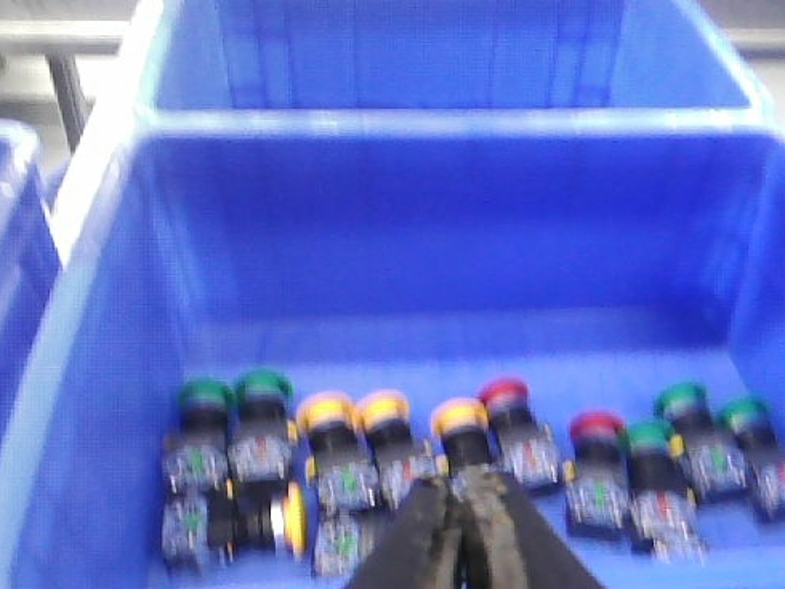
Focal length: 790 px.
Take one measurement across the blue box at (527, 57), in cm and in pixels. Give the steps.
Physical size ≈ 42.6 cm
Edges: (148, 52), (740, 61)
Size in the image = √((740 − 148)² + (61 − 52)²) = 592 px
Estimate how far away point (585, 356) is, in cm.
58.3
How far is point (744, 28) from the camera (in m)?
1.091
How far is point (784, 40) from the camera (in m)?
1.085
